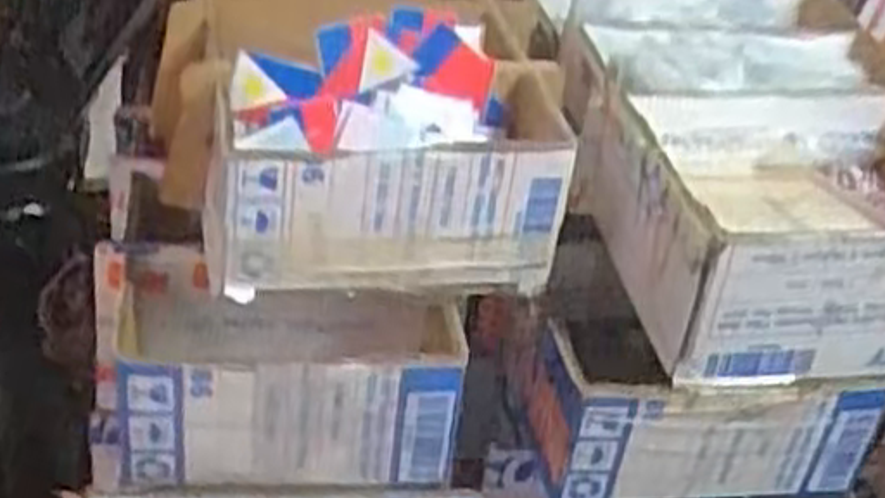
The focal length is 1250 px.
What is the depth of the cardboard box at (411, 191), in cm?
56.3
